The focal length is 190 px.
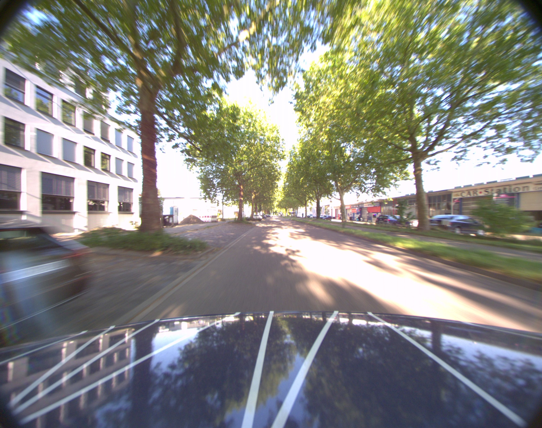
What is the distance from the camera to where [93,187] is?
19135 mm

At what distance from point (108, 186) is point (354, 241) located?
2514 centimetres

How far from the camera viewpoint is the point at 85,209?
1812 cm

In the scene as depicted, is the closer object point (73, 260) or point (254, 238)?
point (73, 260)

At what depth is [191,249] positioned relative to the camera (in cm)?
701

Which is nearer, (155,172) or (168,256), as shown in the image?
(168,256)

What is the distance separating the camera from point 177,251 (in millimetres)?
6642

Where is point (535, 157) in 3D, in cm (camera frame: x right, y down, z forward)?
(1609, -356, 1162)

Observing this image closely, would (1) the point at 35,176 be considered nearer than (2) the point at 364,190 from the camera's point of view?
Yes

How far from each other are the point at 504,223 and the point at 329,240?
26.5 feet

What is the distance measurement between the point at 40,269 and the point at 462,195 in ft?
118

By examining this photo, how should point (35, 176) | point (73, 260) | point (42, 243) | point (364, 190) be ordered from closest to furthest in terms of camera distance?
point (42, 243), point (73, 260), point (35, 176), point (364, 190)

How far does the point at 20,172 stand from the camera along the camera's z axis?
541 inches

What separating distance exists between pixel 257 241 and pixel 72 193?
1836cm

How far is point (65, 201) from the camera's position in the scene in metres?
16.6

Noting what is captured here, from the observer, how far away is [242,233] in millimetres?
15907

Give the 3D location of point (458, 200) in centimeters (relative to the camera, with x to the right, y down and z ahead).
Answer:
(2490, -214, 2547)

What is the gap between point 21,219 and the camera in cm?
1363

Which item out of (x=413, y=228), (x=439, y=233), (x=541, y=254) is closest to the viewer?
(x=541, y=254)

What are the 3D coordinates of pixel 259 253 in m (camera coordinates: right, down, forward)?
(-0.52, 1.58, 8.02)

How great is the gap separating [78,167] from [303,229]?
2123cm

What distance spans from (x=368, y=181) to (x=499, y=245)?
974 inches

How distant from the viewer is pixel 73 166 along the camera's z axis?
17092 mm
